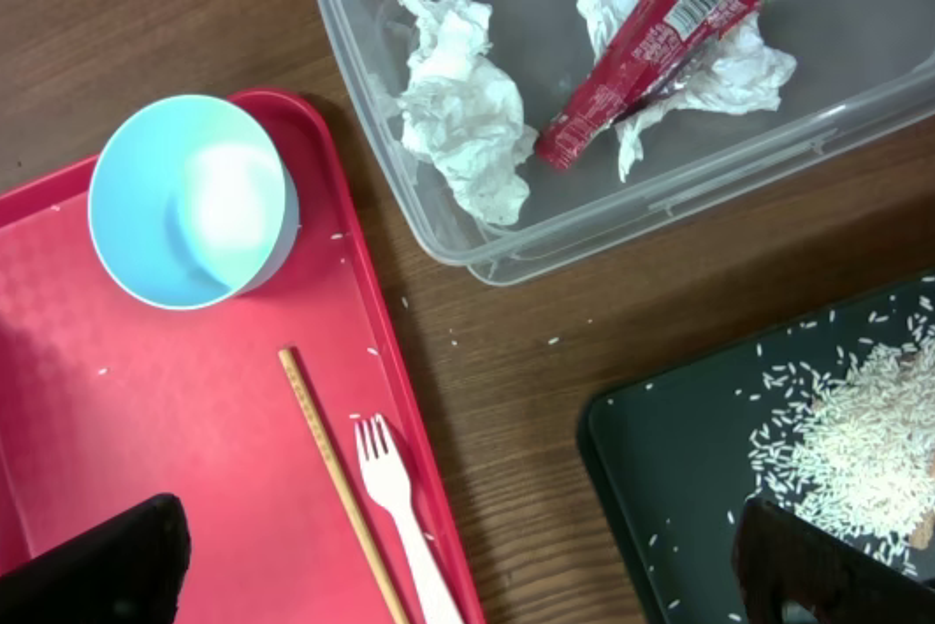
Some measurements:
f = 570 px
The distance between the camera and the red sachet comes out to 29 centimetres.
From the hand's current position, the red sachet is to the right.
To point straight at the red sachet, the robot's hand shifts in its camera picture up.
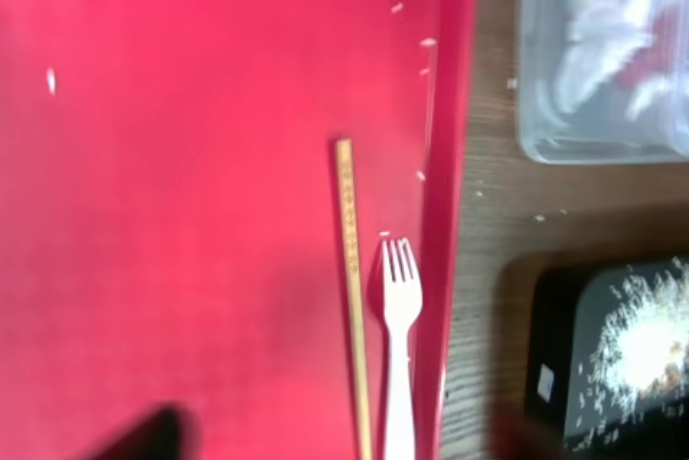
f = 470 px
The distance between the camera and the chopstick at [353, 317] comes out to 27 centimetres.
